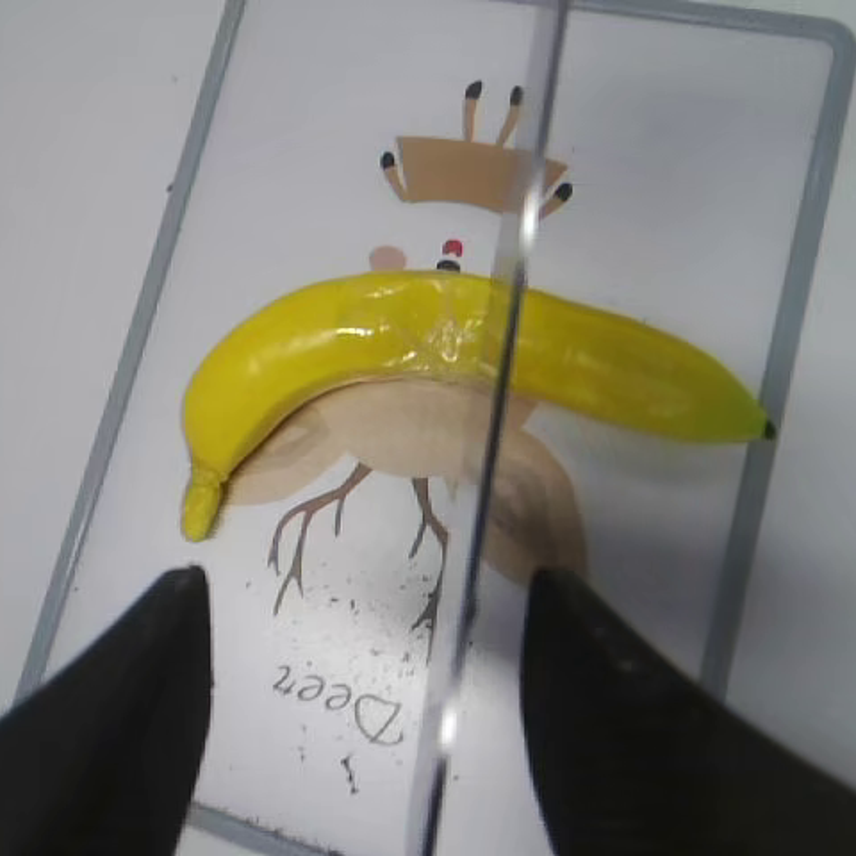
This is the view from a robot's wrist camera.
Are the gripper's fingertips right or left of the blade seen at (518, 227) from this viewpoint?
left
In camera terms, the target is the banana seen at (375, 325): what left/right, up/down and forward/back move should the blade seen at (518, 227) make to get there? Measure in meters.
left by 0.048, down by 0.034 and back by 0.018
